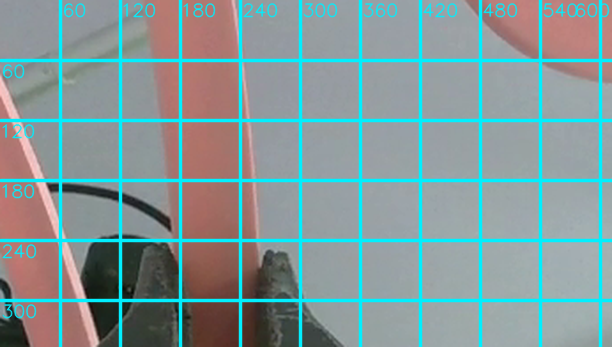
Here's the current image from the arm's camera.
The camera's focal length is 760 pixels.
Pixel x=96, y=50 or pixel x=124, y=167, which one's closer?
pixel x=96, y=50

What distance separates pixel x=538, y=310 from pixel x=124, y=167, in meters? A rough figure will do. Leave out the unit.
0.48

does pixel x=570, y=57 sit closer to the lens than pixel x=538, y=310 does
Yes

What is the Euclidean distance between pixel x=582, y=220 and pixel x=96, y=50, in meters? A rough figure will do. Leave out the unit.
0.58

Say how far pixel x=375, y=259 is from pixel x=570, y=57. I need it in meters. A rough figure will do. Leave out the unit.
0.70

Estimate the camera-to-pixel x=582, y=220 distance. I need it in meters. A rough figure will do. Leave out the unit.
0.83

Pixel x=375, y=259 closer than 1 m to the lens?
Yes

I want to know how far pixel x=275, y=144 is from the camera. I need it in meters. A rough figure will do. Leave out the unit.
0.74

